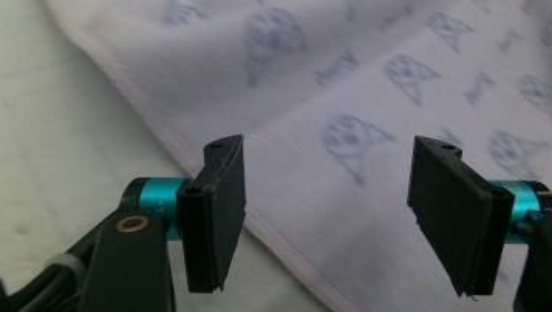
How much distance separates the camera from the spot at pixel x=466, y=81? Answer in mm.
Somewhere near 174 millimetres.
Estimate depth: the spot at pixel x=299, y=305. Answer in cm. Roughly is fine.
Close to 11 centimetres.
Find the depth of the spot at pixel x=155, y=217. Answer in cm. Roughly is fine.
Approximately 7 centimetres.
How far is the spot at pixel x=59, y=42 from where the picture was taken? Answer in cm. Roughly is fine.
14 centimetres.
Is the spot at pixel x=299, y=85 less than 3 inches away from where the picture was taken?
No.
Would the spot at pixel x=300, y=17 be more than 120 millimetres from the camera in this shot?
Yes.
